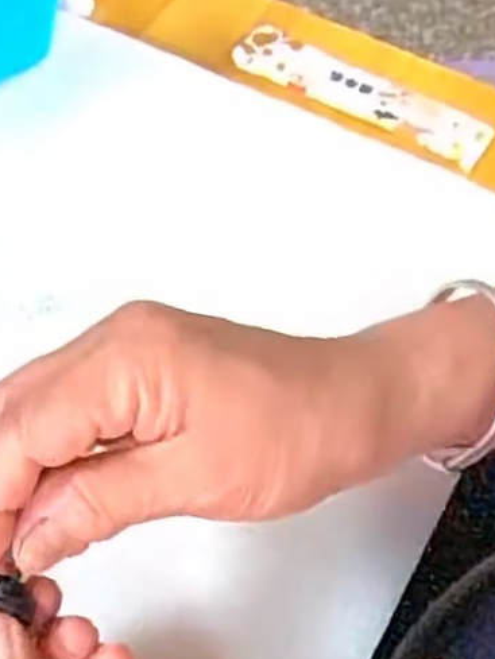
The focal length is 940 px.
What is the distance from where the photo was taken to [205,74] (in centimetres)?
48.2

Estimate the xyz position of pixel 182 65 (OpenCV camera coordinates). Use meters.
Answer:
(-0.033, -0.131, 0.479)

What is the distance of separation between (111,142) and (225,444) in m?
0.24

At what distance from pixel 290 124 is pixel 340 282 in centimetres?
8.4

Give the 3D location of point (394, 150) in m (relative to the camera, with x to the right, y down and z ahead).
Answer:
(0.070, -0.086, 0.470)

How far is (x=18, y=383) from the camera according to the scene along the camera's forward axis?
26.1 cm

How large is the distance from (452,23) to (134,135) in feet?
3.05

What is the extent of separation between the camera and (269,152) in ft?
1.53

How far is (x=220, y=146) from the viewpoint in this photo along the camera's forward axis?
1.526 feet

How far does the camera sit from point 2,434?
9.77 inches

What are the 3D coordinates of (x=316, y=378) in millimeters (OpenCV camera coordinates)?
(19, 14, 261)

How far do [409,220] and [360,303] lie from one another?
0.150 ft

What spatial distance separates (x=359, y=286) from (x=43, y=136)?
0.17 metres

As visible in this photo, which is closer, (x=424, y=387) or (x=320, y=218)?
(x=424, y=387)

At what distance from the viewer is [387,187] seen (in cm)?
46.3

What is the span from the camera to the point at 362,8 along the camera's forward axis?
125.6cm

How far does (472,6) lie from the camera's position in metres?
1.29

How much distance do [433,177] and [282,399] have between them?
0.796ft

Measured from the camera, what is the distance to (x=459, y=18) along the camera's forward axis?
128.0cm
